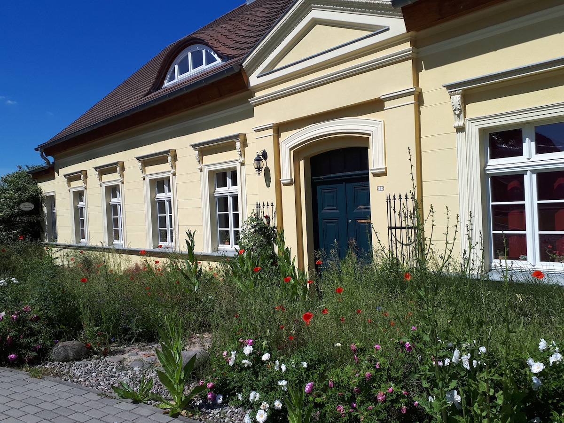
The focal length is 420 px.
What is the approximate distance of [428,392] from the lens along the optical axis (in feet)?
8.62

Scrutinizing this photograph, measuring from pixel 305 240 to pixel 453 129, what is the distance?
307 cm

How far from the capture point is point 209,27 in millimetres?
12789

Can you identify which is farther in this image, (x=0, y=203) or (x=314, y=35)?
(x=0, y=203)

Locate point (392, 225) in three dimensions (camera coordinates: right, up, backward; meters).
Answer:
(1.54, -0.20, -5.91)

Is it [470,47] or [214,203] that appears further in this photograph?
[214,203]

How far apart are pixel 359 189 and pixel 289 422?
444cm

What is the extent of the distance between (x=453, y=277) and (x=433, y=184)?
199cm

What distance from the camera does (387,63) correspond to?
19.4 ft

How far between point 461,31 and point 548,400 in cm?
449

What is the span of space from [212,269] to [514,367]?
20.4ft

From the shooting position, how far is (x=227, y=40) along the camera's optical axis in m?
9.30

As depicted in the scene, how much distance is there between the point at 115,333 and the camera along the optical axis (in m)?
5.29

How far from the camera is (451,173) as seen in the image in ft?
17.7

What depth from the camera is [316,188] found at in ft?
24.1

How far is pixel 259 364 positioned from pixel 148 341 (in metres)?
2.54

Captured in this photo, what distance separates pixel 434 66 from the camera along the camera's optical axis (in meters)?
5.57

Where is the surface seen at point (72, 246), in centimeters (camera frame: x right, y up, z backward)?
(-668, -112, -1352)

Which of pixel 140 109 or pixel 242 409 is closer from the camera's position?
pixel 242 409

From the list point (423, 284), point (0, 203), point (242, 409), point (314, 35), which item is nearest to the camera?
point (423, 284)

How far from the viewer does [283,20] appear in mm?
7074

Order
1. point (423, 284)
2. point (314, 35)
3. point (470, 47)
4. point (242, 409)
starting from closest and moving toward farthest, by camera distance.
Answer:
1. point (423, 284)
2. point (242, 409)
3. point (470, 47)
4. point (314, 35)

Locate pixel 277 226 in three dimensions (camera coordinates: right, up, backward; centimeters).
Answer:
(-9, -27, -748)
